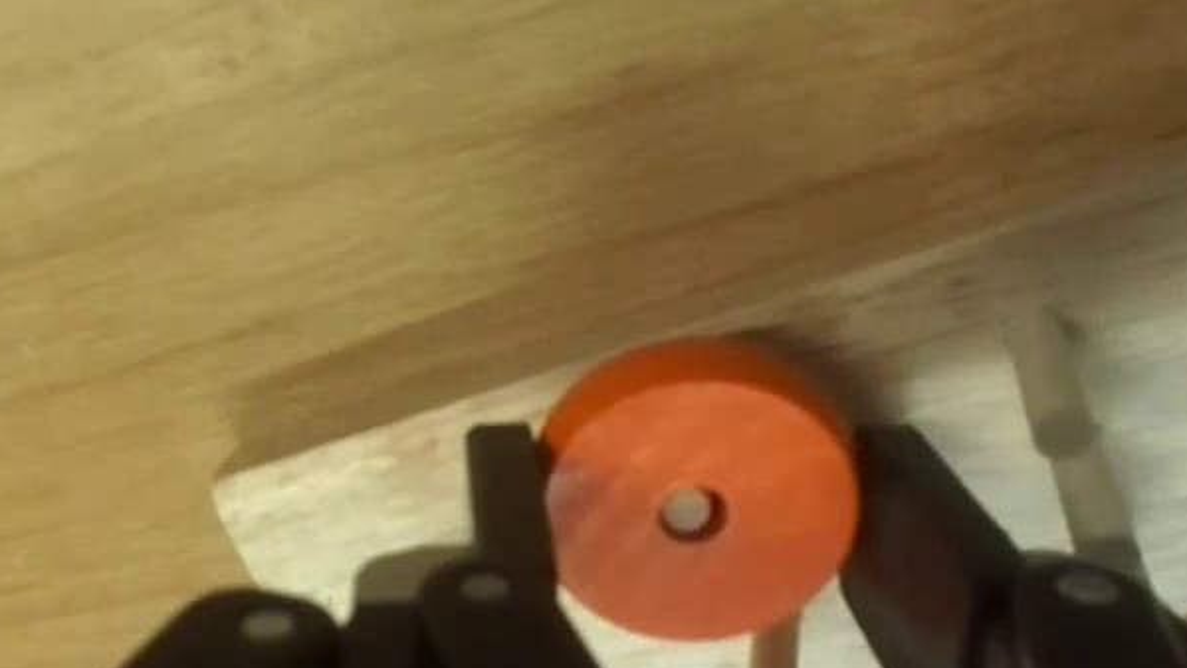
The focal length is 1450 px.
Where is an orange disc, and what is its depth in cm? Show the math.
Location: (702, 482)
Endpoints: (680, 342), (722, 637)
Apparent size = √((722 − 680)² + (637 − 342)²) = 298 px
Physical size ≈ 3.4 cm
Depth = focal length × physical size ÷ apparent size = 1450 × 3.4 ÷ 298 = 16.5 cm
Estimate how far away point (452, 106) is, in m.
0.184
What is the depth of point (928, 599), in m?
0.142
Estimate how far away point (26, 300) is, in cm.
21.2
